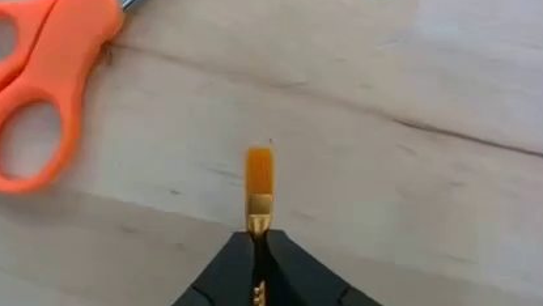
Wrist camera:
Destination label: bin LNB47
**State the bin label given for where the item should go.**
Bin LNB47

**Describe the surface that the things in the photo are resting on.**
They are on a pale wooden surface with a dark crack in it.

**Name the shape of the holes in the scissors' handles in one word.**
Oval

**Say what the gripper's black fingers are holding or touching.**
The black fingers are at the metal part of a small brush with orange bristles.

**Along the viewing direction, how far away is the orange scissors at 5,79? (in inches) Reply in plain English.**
Measured from the camera, the orange scissors at 5,79 is 4.7 inches away.

